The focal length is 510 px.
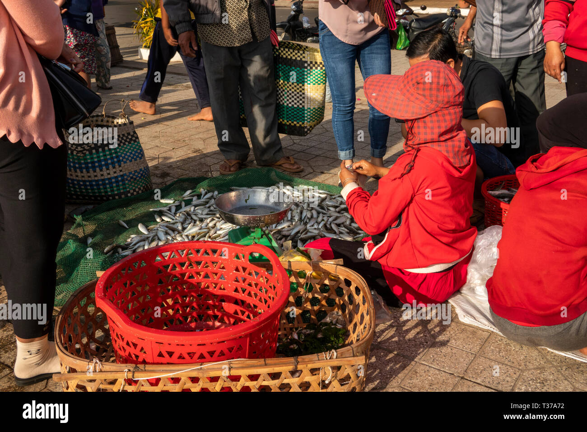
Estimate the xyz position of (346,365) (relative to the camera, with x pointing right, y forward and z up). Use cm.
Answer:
(22, 217, -64)

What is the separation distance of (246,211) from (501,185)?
2.31 m

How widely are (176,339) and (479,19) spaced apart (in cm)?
441

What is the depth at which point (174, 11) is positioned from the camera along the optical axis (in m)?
5.22

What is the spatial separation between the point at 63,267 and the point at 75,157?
125cm

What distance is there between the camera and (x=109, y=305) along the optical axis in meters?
2.21

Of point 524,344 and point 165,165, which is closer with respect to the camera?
point 524,344

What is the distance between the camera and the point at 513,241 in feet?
9.35

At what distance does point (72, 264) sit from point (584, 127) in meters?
3.52

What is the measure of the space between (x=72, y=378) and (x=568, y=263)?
243 cm

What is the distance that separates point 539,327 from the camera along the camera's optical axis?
2836 mm

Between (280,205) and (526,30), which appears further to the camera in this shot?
(526,30)

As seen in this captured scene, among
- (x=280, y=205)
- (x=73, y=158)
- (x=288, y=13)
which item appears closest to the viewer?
(x=280, y=205)

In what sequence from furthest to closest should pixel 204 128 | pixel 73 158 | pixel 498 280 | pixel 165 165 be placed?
pixel 204 128, pixel 165 165, pixel 73 158, pixel 498 280

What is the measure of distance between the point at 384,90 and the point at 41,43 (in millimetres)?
1829

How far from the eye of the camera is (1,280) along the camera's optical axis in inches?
145

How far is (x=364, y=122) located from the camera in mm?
7574

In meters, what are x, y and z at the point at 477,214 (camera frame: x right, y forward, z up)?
(1.63, 4.53, 0.01)

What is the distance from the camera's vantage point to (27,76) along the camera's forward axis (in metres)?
2.40

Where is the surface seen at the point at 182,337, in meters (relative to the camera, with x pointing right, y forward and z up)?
(-0.45, 2.09, -0.49)

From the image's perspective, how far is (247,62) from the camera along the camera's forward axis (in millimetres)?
5477

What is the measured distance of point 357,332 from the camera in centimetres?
266

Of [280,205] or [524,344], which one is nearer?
[524,344]
